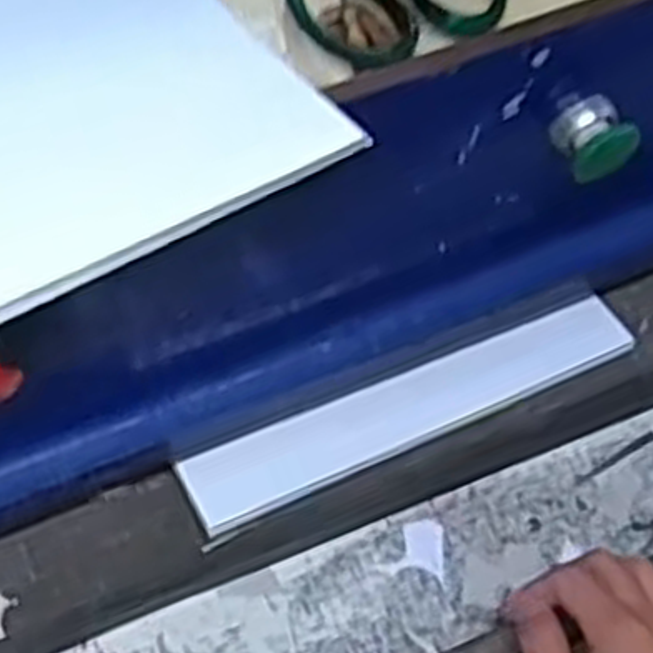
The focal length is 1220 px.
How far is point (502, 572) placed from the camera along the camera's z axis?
713mm

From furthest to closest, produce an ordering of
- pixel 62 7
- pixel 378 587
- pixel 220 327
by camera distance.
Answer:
pixel 378 587 → pixel 220 327 → pixel 62 7

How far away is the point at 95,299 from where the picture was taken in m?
0.58

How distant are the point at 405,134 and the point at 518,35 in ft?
0.22

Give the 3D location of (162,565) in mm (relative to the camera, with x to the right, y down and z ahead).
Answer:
(-90, 131, 670)

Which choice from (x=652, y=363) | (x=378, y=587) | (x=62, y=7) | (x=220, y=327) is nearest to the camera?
(x=62, y=7)

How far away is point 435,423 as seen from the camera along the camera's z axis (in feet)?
2.41

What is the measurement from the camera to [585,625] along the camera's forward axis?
63.1cm

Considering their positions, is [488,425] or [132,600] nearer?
[132,600]

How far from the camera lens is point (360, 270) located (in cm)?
64.9

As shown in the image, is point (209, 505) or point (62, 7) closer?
point (62, 7)

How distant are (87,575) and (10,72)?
0.28 metres

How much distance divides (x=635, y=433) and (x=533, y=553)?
0.347 ft

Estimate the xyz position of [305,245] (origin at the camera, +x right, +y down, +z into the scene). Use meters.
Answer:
(-0.011, -0.041, 0.613)

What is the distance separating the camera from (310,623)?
68.8 centimetres

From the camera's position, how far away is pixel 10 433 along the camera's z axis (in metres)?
0.61

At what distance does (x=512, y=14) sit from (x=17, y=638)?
1.337 feet

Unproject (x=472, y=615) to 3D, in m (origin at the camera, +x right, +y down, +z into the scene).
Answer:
(0.079, 0.159, 0.698)

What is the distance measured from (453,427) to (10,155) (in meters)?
0.34

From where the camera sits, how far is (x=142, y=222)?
476 millimetres

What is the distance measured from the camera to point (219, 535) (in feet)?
2.22

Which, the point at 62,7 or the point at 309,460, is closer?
the point at 62,7

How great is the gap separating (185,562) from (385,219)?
0.22 m
